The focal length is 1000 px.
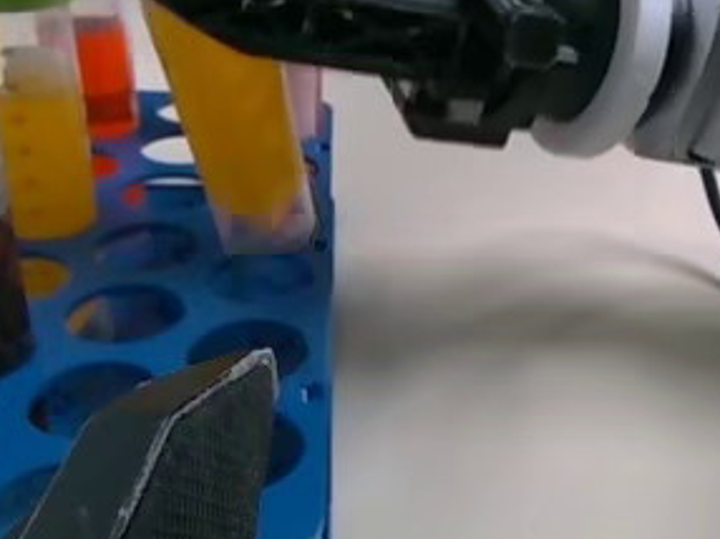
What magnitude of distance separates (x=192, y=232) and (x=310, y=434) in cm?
10.2

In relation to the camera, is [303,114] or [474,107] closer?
[474,107]

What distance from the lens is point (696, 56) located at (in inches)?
10.44

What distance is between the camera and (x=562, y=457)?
10.71 inches

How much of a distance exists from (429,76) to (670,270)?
166 mm

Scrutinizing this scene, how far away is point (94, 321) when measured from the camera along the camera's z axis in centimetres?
26.1

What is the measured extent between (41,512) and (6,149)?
22.3cm

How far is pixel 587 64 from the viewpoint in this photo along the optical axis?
0.252 m

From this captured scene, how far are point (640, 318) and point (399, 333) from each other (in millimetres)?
85

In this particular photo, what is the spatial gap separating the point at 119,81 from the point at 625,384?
19.5 cm

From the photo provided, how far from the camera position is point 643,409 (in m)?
0.291

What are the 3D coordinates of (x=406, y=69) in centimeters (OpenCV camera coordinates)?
(1.2, -4.8, 24.3)

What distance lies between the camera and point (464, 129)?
267 millimetres

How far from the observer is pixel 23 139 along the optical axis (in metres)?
0.277

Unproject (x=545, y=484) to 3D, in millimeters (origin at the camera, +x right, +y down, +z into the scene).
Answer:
(50, 58, 262)

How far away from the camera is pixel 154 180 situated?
1.069ft

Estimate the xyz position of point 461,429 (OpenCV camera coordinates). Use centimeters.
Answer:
(2.9, 4.6, 28.3)

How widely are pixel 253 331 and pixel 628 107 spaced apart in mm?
112

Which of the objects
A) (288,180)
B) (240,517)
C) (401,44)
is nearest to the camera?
(240,517)

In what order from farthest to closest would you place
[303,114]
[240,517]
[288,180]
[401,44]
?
[303,114], [288,180], [401,44], [240,517]

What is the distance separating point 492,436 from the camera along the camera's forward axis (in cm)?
27.9

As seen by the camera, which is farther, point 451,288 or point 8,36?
point 451,288
